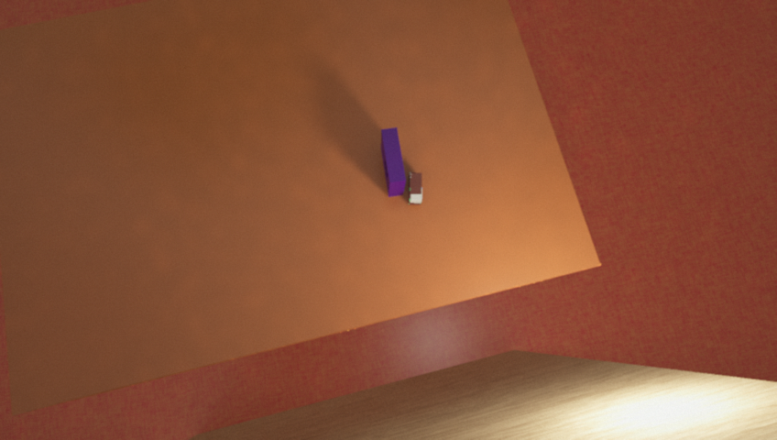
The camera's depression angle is 77 degrees.
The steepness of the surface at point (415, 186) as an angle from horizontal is 0 degrees.
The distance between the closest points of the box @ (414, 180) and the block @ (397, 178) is 1.2 centimetres.
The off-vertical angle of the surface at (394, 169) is 90 degrees.
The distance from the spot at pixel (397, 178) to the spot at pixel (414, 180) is 7.7 centimetres.
